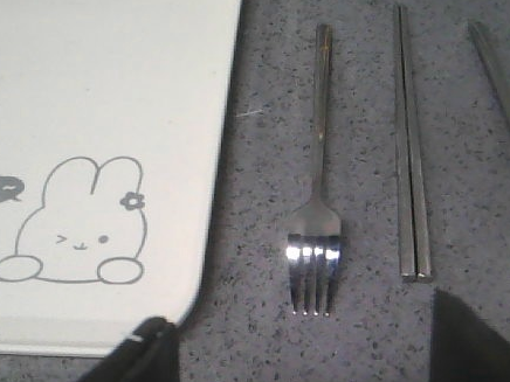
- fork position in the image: (318,165)
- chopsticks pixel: (409,153)
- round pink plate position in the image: no round pink plate visible
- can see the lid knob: false
